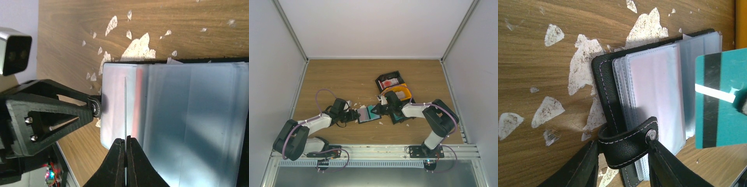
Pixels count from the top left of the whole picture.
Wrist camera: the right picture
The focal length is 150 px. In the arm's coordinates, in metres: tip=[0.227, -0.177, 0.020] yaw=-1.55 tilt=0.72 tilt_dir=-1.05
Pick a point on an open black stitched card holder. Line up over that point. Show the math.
Open black stitched card holder: pixel (605, 89)
Where the gripper would land: (623, 150)
Gap right in the image: about -0.007 m
Gap up in the image: about 0.037 m
Image right, in the arm's axes = (cos(yaw), sin(yaw)) = (cos(-1.55), sin(-1.55)) = (0.021, -1.000)
Image up, in the arm's axes = (-sin(yaw), cos(yaw)) = (1.000, 0.021)
Move = gap right * image right + gap up * image up = -0.007 * (0.021, -1.000) + 0.037 * (1.000, 0.021) = (0.037, 0.008) m
Goal = tip + move = (0.227, -0.177) + (0.037, 0.008) = (0.264, -0.169) m
Distance to move = sqrt(0.037^2 + 0.008^2) = 0.038 m
Lined up before the move (within 0.02 m)? 0.038 >= 0.02, so no
